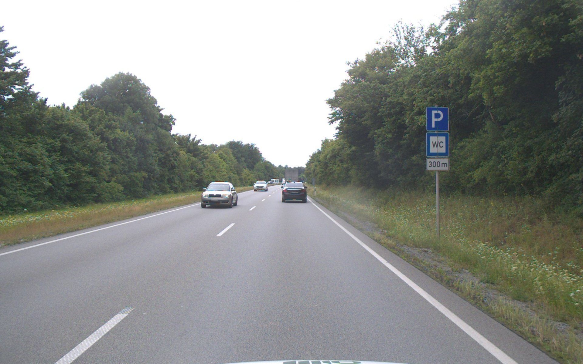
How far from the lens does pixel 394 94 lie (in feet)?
95.0

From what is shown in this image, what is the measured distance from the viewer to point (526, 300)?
265 inches

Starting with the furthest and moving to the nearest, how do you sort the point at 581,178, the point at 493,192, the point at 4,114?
1. the point at 4,114
2. the point at 493,192
3. the point at 581,178

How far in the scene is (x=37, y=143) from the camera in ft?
113

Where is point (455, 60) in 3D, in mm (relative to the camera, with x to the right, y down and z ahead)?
(5094, -3618, 15718)

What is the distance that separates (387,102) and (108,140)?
27093 mm

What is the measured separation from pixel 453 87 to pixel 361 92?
11.3m

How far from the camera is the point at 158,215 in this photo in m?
21.4

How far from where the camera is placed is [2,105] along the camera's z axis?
30.4 metres

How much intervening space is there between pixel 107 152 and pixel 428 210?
90.0ft

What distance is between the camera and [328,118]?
129 ft

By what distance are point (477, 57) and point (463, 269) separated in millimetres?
8688

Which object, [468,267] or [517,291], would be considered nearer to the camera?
[517,291]

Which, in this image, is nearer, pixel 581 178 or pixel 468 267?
pixel 468 267

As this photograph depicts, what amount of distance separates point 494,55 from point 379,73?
1936 cm

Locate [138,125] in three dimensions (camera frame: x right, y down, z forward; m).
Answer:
(-16.78, -5.40, 52.06)

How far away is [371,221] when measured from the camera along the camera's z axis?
20.2 meters

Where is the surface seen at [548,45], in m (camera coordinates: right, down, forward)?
(5.78, -2.94, 11.25)

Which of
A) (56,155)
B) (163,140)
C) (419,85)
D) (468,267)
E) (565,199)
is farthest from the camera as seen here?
(163,140)

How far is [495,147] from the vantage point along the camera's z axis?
56.4 ft

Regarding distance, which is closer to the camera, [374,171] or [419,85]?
[419,85]

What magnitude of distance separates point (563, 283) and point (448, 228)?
1062 cm

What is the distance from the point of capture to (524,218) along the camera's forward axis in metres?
13.7
